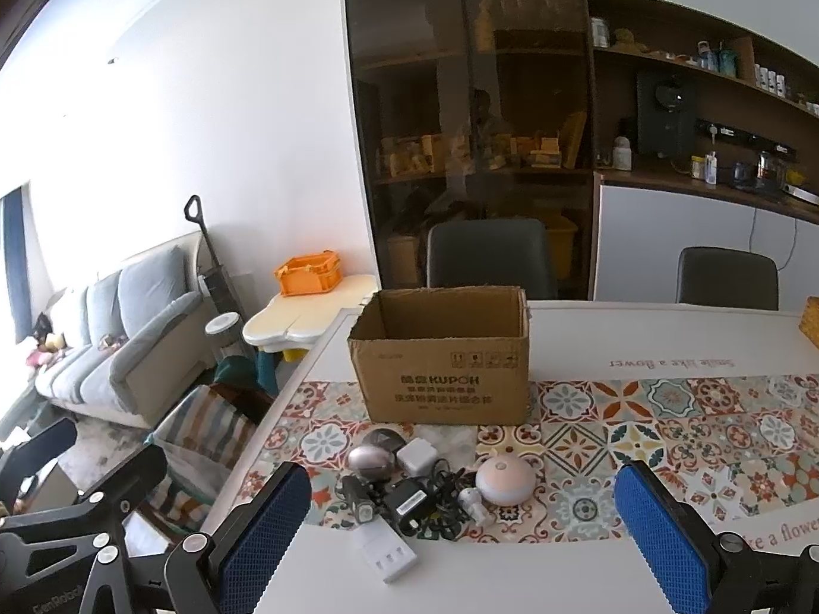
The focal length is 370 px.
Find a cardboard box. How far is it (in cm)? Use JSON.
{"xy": [432, 354], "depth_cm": 44.3}
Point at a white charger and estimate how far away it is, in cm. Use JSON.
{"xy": [386, 553], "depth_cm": 34.5}
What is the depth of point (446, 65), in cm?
97.7
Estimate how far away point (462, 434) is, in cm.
50.5
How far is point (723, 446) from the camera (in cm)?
42.5
